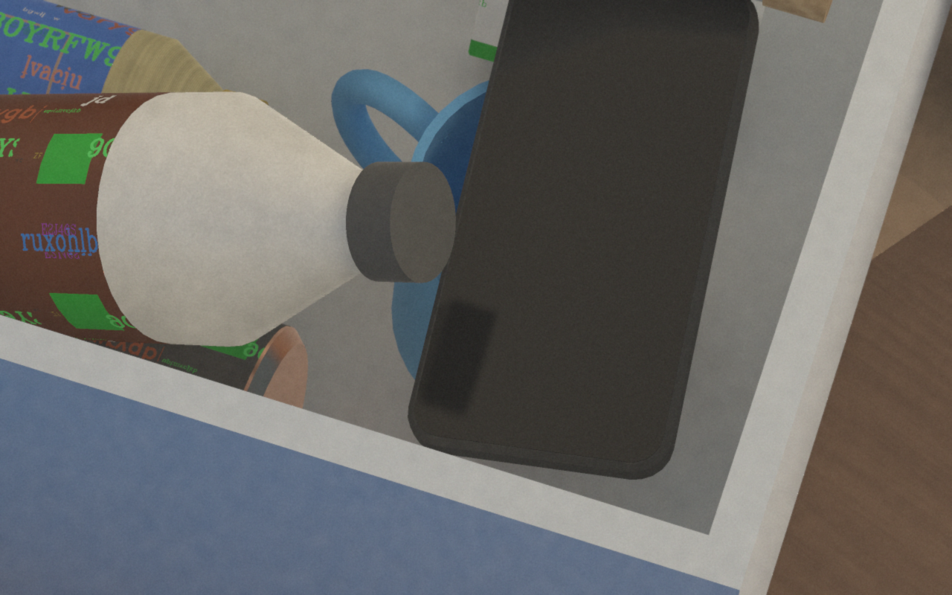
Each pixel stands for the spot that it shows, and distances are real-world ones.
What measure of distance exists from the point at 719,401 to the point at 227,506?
0.238 metres

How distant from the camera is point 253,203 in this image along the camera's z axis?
694 mm

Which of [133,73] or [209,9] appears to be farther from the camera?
[209,9]

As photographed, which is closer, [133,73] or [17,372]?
[17,372]

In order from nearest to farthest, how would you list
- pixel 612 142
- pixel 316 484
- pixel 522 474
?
pixel 316 484
pixel 612 142
pixel 522 474

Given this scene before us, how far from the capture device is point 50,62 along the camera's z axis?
875 mm

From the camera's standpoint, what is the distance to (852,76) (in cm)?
92.9

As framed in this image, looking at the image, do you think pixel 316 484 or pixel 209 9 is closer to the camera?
pixel 316 484

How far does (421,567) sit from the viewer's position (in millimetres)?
675

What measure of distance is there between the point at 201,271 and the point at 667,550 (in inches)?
5.82

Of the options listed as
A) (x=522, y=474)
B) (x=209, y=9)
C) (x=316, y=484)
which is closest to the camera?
(x=316, y=484)

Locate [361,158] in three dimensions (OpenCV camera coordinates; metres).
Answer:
(-0.033, -0.041, 0.815)

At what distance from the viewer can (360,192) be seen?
0.687 m

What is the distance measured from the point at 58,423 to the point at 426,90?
0.944ft

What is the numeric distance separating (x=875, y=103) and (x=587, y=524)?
13.0 cm

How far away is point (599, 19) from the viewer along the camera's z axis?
760mm

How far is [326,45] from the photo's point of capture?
3.074 ft

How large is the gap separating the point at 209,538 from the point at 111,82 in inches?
8.36

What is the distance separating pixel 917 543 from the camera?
2.818ft

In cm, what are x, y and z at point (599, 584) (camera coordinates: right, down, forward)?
(2.8, 6.6, 64.5)

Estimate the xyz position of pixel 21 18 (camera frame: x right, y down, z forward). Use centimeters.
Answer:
(-14.3, -8.8, 88.3)

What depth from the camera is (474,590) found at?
26.64 inches

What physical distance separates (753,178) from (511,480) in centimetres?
30.4
